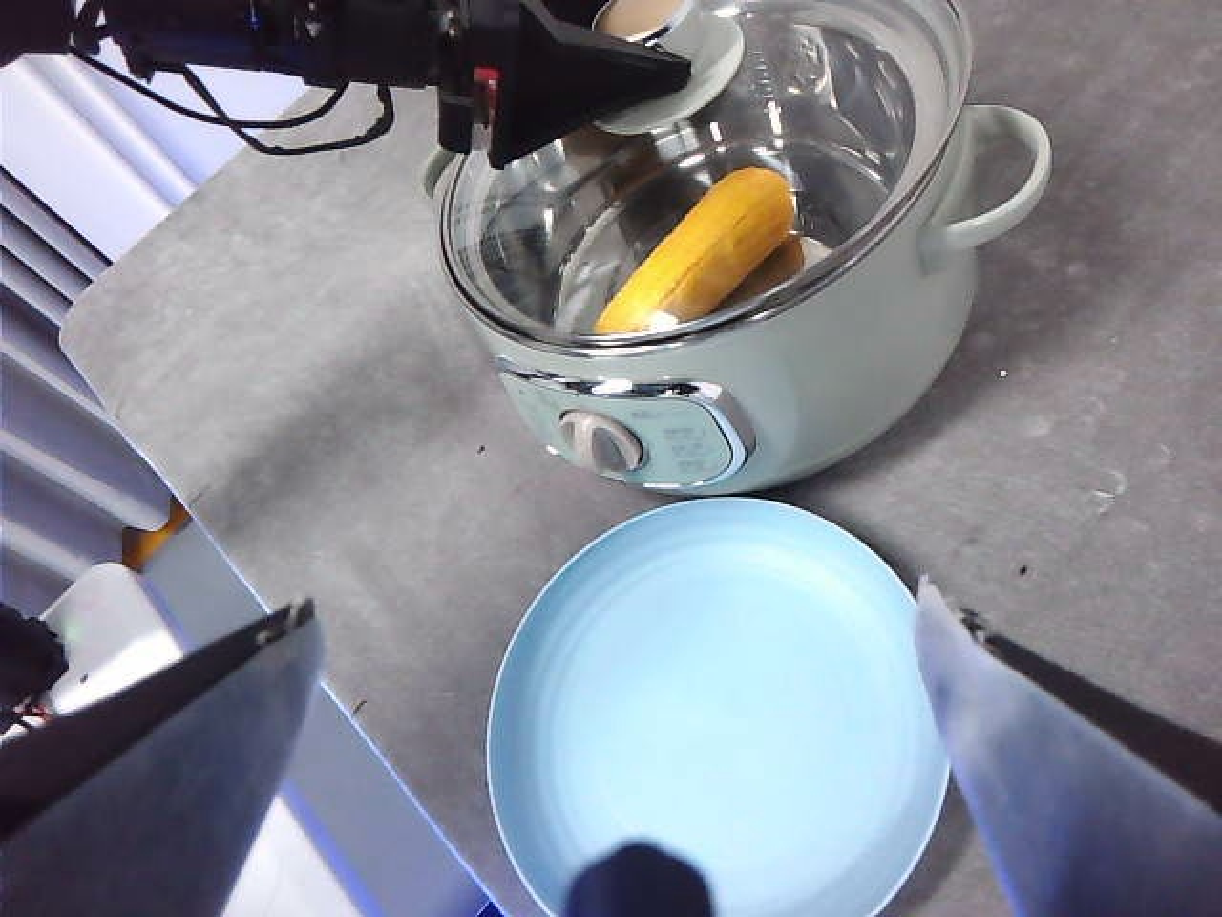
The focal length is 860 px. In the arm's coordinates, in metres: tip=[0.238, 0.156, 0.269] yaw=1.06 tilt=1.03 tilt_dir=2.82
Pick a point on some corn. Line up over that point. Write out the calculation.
Corn: pixel (705, 251)
Going straight down, the gripper lands at: (812, 902)
Gap right in the picture ≈ -0.009 m
Gap up in the picture ≈ 0.272 m
Picture right, in the arm's axes = (cos(yaw), sin(yaw)) = (cos(1.06), sin(1.06)) = (0.489, 0.872)
Picture up, in the arm's axes = (-sin(yaw), cos(yaw)) = (-0.872, 0.489)
Move = gap right × picture right + gap up × picture up = -0.009 × (0.489, 0.872) + 0.272 × (-0.872, 0.489) = (-0.242, 0.125) m
Target = tip + move = (0.238, 0.156) + (-0.242, 0.125) = (-0.004, 0.281) m
Length of the move = √((-0.242)² + 0.125²) = 0.272 m
Lined up already (within 0.02 m)? 0.272 ≥ 0.02, so no
